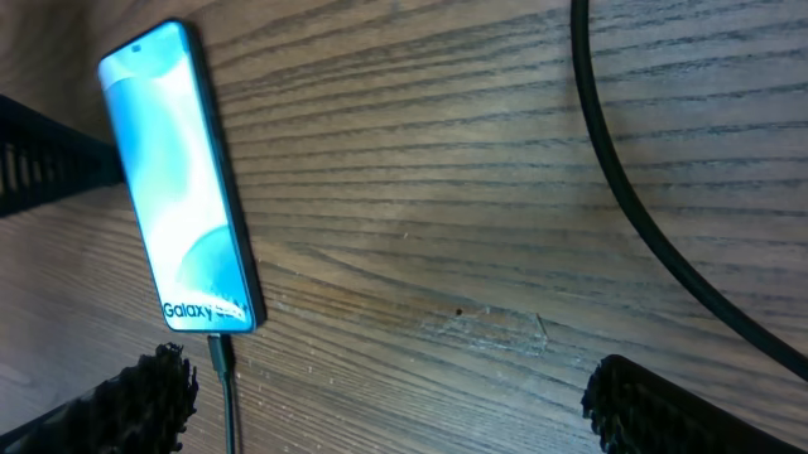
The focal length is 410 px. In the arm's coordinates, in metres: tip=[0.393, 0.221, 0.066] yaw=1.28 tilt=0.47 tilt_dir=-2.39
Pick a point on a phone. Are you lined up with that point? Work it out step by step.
Phone: pixel (158, 93)
Going straight down, the gripper lands at: (476, 279)
Error right in the image ≈ -0.156 m
Error up in the image ≈ 0.075 m
Image right, in the arm's axes = (cos(yaw), sin(yaw)) = (cos(1.28), sin(1.28)) = (0.287, 0.958)
Image up, in the arm's axes = (-sin(yaw), cos(yaw)) = (-0.958, 0.287)
Move = error right × image right + error up × image up = -0.156 × (0.287, 0.958) + 0.075 × (-0.958, 0.287) = (-0.117, -0.128) m
Target = tip + move = (0.393, 0.221) + (-0.117, -0.128) = (0.276, 0.093) m
Length of the move = √((-0.117)² + (-0.128)²) = 0.173 m
Lined up (within 0.02 m)? 0.173 ≥ 0.02, so no
